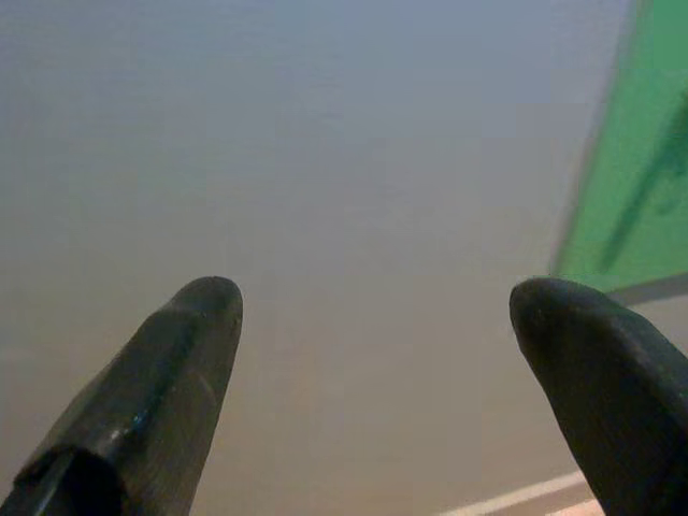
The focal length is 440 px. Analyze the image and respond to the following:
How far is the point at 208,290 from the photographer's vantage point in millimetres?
88

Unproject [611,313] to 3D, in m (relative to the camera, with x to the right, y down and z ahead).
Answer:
(0.046, 0.010, 0.076)

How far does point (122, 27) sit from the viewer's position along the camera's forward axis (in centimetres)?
27.1

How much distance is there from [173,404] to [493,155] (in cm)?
38.0

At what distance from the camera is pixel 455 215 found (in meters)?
0.416

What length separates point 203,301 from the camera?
0.082 m

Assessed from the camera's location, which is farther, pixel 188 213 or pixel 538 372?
pixel 188 213

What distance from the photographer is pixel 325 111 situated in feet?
1.087

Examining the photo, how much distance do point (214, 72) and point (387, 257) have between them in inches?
8.68

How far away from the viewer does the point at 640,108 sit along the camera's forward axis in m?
0.391

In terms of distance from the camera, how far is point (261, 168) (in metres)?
0.343

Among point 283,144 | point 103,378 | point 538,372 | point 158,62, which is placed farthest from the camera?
point 283,144

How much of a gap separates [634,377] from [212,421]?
0.071 metres

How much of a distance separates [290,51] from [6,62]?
0.175m

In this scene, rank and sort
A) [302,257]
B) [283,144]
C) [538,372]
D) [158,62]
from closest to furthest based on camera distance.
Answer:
[538,372]
[158,62]
[283,144]
[302,257]

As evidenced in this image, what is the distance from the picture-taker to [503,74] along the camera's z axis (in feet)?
1.150

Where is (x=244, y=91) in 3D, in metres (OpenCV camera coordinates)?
(-0.073, -0.118, 0.310)

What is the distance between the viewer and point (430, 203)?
0.402 meters

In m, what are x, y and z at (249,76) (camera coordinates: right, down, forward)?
(-0.068, -0.127, 0.305)

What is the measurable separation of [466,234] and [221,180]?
237mm

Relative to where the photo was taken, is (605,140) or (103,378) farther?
(605,140)

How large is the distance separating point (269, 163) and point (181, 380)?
11.64 inches

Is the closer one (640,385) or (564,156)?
(640,385)
